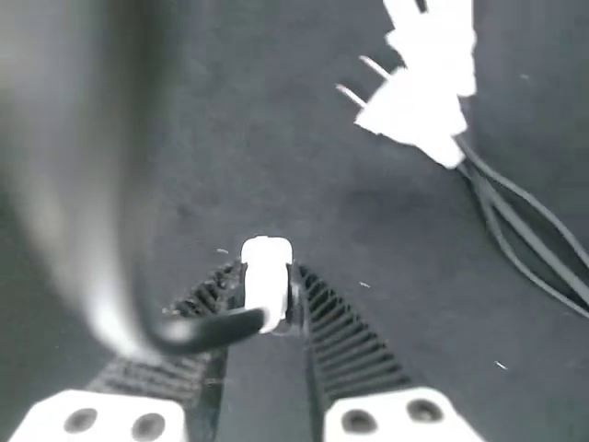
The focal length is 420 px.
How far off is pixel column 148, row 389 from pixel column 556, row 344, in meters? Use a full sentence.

Taking depth into account, pixel column 556, row 344 and pixel column 148, row 389 are 0.189 m apart.

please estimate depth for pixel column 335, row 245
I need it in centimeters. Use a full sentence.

Seen from the camera, pixel column 335, row 245 lies at a depth of 18.1 cm.

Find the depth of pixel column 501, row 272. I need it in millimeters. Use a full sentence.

The camera sees pixel column 501, row 272 at a depth of 183 mm.

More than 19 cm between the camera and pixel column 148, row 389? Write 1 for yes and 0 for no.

0

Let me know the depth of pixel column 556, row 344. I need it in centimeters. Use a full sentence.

Pixel column 556, row 344 is at a depth of 19.3 cm.

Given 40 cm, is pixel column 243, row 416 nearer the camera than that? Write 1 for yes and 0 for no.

1

